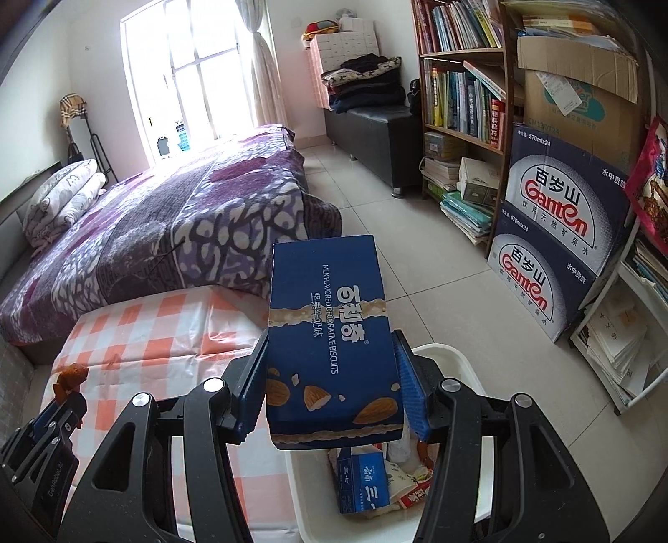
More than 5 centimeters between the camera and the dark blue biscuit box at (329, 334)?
Yes
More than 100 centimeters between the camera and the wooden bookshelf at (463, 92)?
No
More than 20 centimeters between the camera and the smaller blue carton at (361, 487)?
Yes
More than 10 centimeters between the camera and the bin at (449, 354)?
Yes
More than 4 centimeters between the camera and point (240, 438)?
Yes
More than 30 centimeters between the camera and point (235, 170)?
Yes
